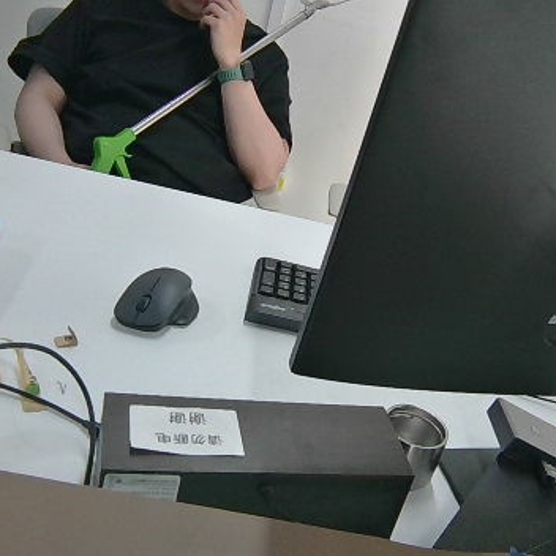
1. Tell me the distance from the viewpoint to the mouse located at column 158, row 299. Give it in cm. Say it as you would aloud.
Seventy-four centimetres
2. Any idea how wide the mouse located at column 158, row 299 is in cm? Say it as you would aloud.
Eight centimetres
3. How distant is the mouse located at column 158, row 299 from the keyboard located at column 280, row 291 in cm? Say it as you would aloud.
Fifteen centimetres
